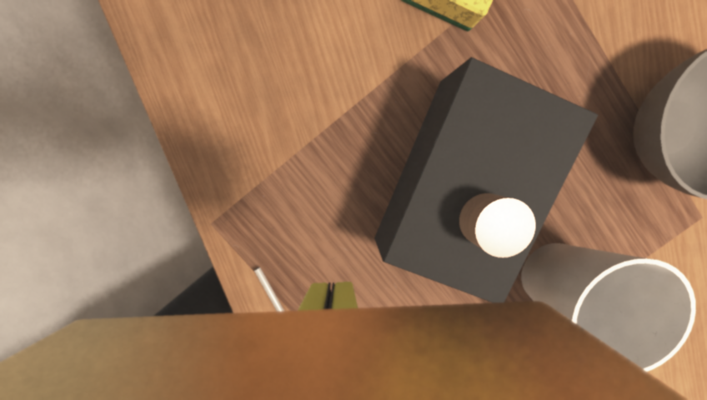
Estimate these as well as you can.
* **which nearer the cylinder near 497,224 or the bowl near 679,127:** The cylinder
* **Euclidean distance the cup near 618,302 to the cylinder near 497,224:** 0.173 metres
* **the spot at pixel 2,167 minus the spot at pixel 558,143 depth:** 0.163 metres
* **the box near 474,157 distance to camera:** 0.197 metres
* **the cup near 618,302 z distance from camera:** 0.246 metres
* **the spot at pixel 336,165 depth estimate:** 0.256 metres
